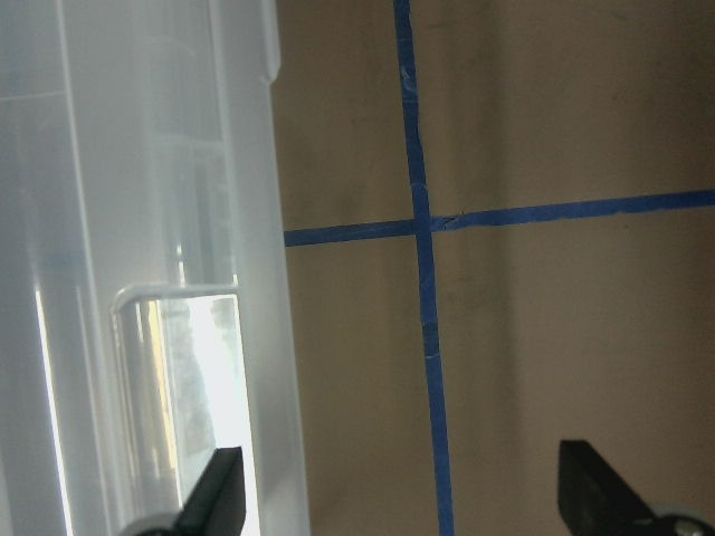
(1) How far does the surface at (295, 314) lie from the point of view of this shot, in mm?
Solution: 338
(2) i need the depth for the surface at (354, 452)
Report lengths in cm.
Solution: 34.6
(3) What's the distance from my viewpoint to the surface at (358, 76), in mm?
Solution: 321
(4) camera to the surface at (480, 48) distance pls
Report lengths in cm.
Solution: 31.7
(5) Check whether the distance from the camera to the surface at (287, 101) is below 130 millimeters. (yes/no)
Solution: No
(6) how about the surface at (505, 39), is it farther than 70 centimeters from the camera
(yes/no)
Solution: No
